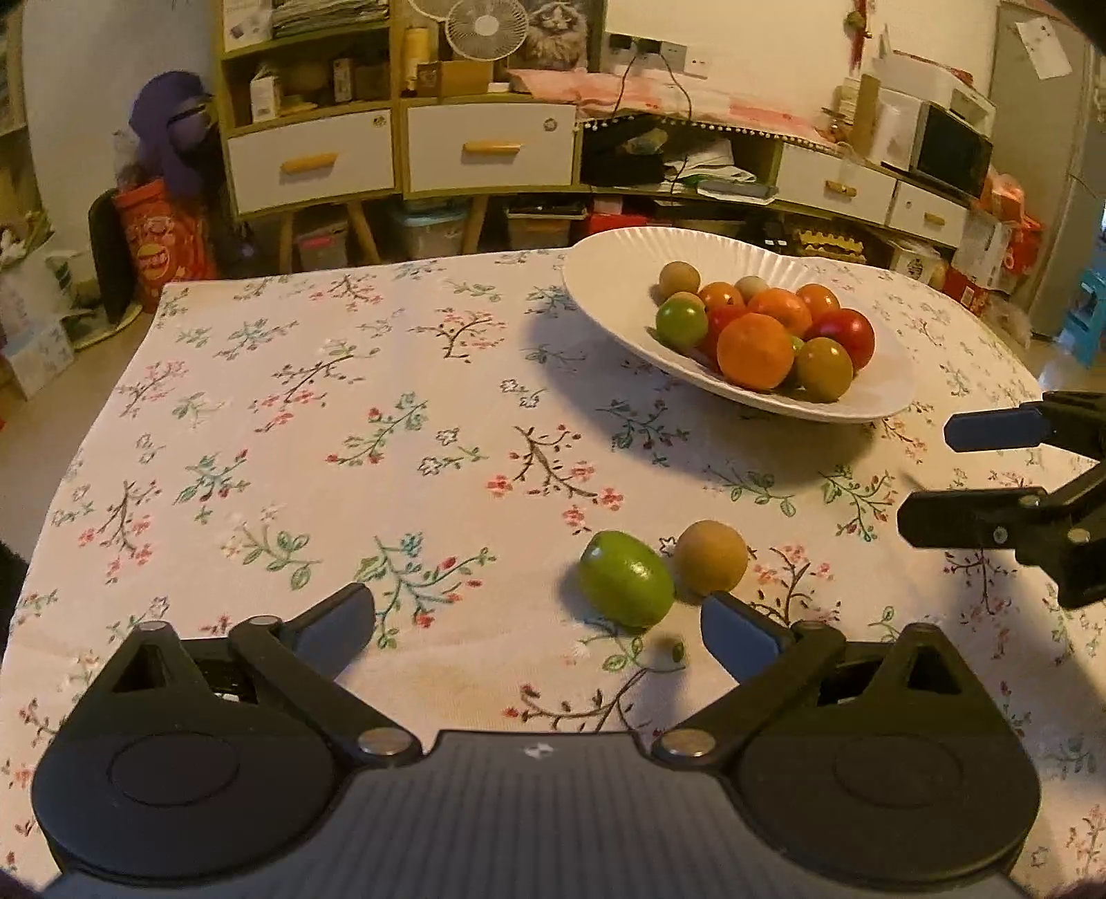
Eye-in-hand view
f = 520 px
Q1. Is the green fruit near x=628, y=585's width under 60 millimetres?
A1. Yes.

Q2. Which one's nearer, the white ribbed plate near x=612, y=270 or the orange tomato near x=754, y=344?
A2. orange tomato

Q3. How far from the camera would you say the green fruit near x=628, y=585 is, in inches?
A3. 6.1

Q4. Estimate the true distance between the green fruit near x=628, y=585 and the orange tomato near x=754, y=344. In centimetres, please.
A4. 12.8

